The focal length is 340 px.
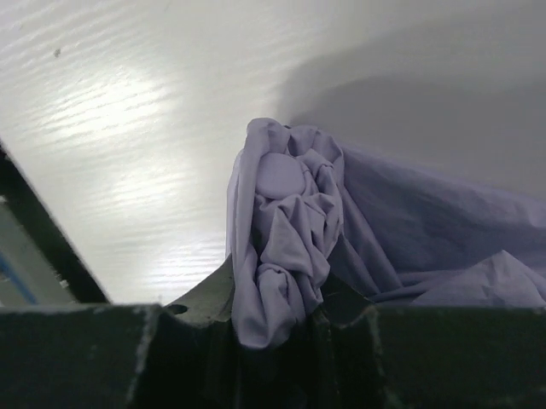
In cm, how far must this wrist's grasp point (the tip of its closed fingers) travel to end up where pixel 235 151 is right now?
4.6

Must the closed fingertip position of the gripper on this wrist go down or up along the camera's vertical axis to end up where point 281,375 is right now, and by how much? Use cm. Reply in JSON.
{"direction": "down", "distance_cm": 2.1}

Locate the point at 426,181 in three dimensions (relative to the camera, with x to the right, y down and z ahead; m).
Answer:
(0.056, -0.008, 0.123)

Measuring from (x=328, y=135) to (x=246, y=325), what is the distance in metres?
0.082

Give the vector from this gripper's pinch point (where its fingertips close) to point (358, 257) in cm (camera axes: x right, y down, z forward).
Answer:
(3.5, 0.5, -1.7)

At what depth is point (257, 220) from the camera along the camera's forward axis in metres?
0.094

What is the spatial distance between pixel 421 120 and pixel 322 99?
0.127 feet

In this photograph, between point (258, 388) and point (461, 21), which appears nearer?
point (258, 388)

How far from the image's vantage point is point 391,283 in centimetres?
13.0

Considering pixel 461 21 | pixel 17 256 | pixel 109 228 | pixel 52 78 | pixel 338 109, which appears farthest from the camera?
pixel 17 256

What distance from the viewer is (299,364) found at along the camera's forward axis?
75 millimetres

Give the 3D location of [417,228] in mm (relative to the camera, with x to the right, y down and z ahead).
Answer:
(55, 10, 127)

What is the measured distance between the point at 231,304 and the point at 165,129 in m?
0.117

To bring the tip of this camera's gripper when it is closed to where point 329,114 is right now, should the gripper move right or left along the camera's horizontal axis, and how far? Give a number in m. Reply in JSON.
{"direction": "right", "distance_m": 0.024}

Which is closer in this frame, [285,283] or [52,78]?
[285,283]

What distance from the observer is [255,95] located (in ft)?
0.469

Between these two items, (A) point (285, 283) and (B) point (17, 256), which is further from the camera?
(B) point (17, 256)

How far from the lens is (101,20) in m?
0.149

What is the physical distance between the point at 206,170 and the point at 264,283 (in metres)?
0.104

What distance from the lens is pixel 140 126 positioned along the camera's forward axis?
0.564 feet

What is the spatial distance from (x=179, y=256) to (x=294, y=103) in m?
0.127

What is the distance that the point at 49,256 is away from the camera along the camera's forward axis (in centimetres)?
26.4

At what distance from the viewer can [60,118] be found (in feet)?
0.612

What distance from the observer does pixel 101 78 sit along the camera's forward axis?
16.4cm

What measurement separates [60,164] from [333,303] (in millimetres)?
201

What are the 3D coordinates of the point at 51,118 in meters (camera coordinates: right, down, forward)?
(-0.126, -0.048, 0.189)

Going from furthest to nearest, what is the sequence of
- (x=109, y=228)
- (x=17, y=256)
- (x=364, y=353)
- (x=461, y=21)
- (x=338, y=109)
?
(x=17, y=256)
(x=109, y=228)
(x=338, y=109)
(x=461, y=21)
(x=364, y=353)
